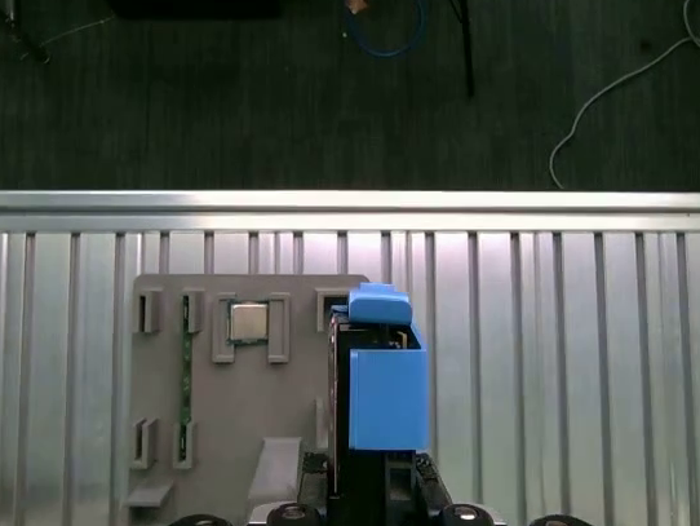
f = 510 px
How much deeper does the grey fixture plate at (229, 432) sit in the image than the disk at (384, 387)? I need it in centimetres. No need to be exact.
31 centimetres behind.
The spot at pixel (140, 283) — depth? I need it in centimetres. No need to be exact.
It's about 44 centimetres away.
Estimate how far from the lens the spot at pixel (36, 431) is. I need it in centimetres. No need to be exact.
Looks like 43 centimetres.
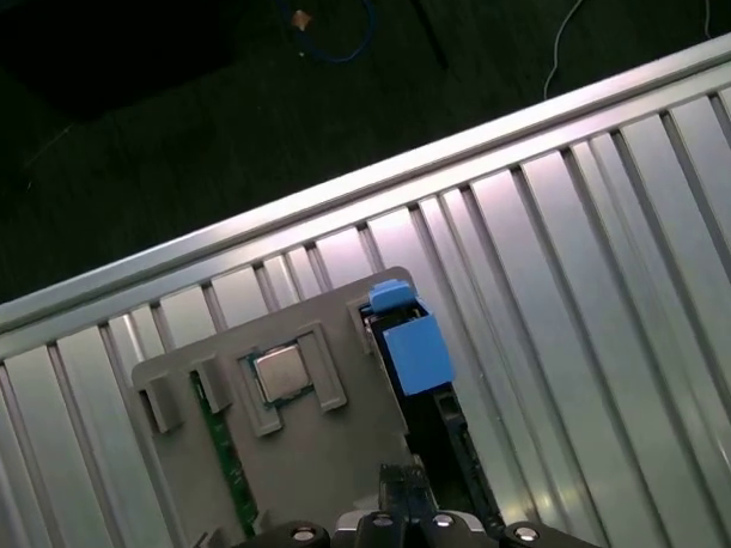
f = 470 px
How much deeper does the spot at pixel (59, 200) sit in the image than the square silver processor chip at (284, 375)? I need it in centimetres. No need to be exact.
87 centimetres behind.
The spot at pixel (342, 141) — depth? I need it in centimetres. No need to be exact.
It's about 119 centimetres away.
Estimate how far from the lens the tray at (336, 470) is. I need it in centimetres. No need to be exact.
Looks like 32 centimetres.
